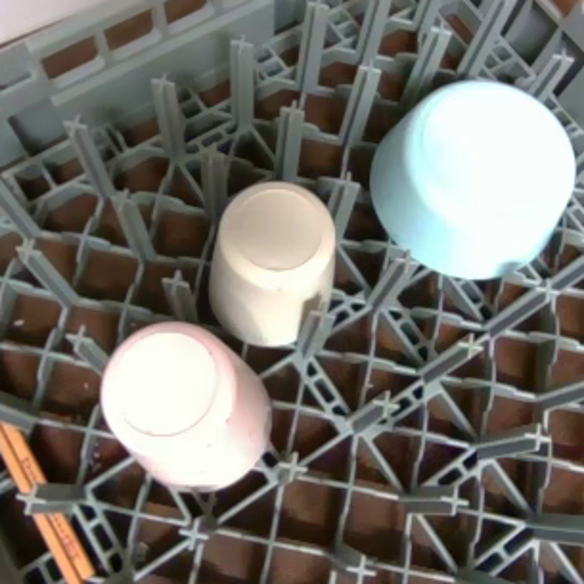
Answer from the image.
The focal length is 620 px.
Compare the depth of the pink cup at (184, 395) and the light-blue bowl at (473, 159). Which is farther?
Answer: light-blue bowl
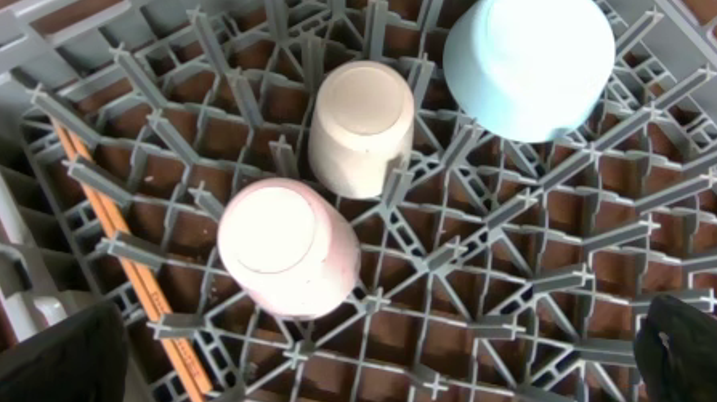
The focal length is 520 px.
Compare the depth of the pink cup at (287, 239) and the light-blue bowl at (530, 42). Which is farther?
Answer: light-blue bowl
